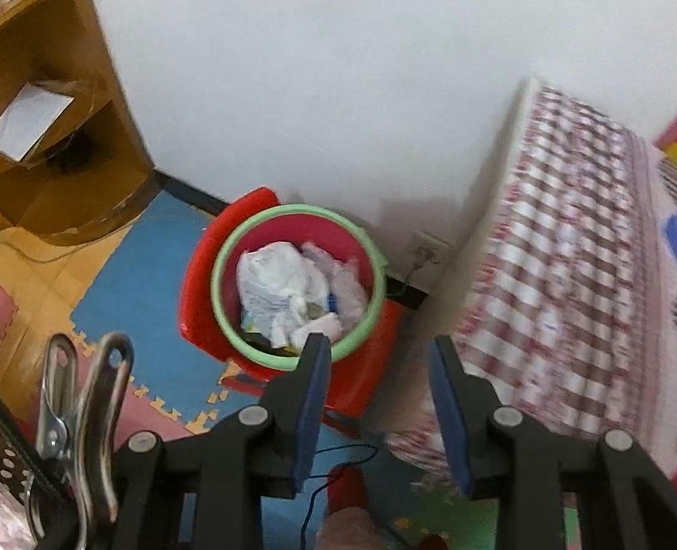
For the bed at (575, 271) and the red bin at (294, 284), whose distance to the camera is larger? the red bin
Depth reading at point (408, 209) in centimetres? about 67.8 cm
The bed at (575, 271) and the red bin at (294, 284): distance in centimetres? about 39.6 cm
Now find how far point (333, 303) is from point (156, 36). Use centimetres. about 59.6 cm
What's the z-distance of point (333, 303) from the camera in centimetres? about 56.1 cm
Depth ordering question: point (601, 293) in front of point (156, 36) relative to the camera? yes
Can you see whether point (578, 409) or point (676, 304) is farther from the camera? point (676, 304)
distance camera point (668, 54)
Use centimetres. about 22.1 cm
